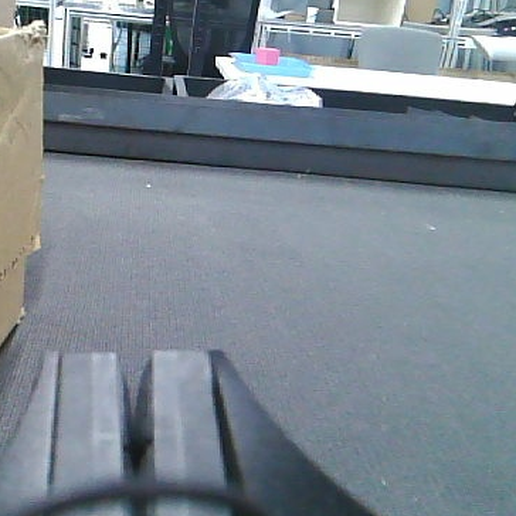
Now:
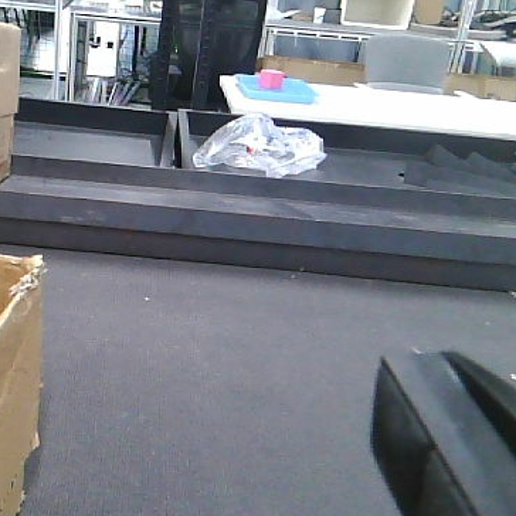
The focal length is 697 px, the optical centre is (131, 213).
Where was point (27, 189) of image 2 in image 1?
hidden
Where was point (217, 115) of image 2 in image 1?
[214, 80]
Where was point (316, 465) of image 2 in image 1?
[333, 299]
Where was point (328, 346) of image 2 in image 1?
[338, 222]
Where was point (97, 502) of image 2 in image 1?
[101, 318]
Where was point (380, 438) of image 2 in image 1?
on the gripper
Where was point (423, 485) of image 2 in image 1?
on the gripper
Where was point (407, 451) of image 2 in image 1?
on the gripper
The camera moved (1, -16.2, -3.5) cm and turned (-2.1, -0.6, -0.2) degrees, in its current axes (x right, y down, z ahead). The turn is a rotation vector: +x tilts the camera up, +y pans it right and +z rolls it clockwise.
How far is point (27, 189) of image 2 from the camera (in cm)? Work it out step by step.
Same point in image 1: hidden, so can't triangulate
Estimated depth ~ 109.9 cm
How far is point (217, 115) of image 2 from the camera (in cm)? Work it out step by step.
Same point in image 1: (214, 80)
Lens distortion: small
Without the rotation = (214, 80) rotated by (2.1, 0.6, 0.2) degrees = (223, 53)
Parallax in y = 53 - 115 = -62 px
Pixels from centre = 53 - 213 = -160 px
Depth = (focal length * move down - pixels from centre * move ahead) / parallax = (697 * (-16.2) - (-160) * (-3.5)) / (-62) = (-11291.4 - 560) / (-62) = -11851.4 / (-62) = 191.2 cm
